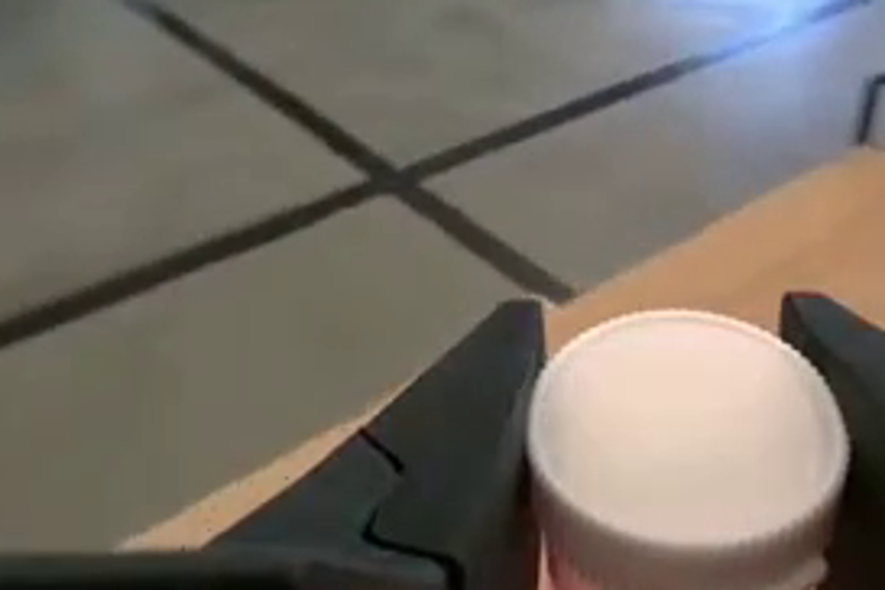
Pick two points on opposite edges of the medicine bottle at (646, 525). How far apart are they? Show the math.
Physical size ≈ 2.2 cm
Endpoints: (539, 525), (831, 525)
Size in the image = 831 - 539 = 292 px
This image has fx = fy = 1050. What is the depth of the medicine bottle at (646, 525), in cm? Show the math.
Depth = focal length * physical size / size in the image = 1050 * 2.2 / 292 = 7.9 cm
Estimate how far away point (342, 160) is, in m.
2.26
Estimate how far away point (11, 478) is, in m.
1.47
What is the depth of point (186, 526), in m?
0.26
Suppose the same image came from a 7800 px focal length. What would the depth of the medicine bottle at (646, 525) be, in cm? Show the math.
Depth = focal length * physical size / size in the image = 7800 * 2.2 / 292 = 58.8 cm
